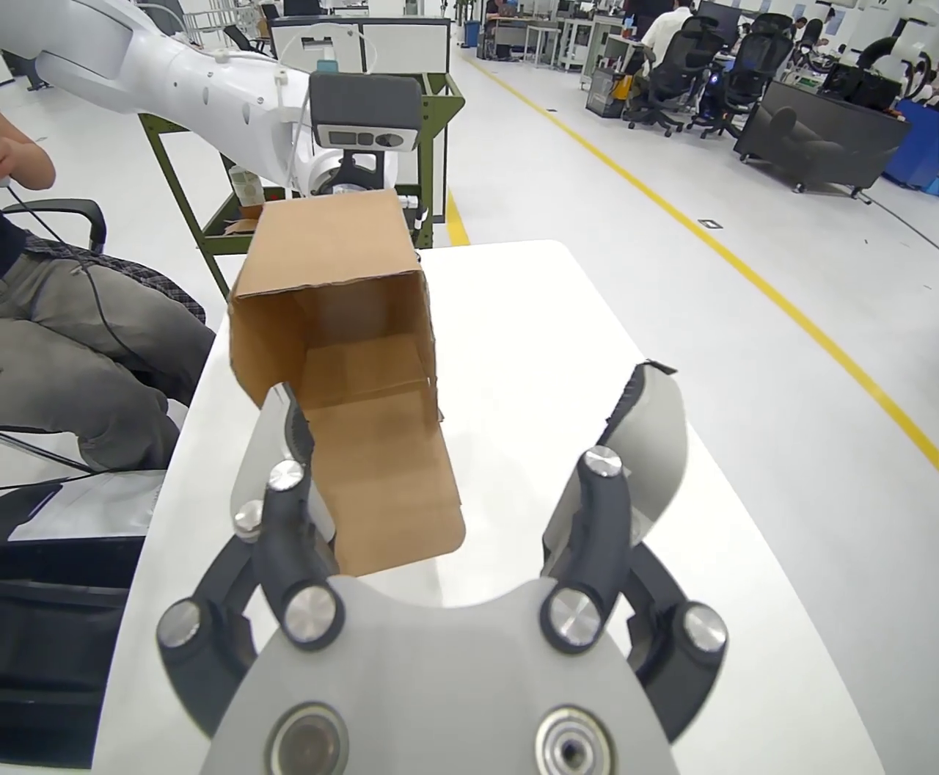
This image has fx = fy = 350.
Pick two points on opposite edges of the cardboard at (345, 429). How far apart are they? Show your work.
Actual size ≈ 20.6 cm
Edge pixels: (309, 198), (368, 572)
Size in the image = √((368 - 309)² + (572 - 198)²) = 379 px
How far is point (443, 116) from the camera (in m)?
0.78
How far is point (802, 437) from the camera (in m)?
1.07
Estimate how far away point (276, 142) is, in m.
0.35
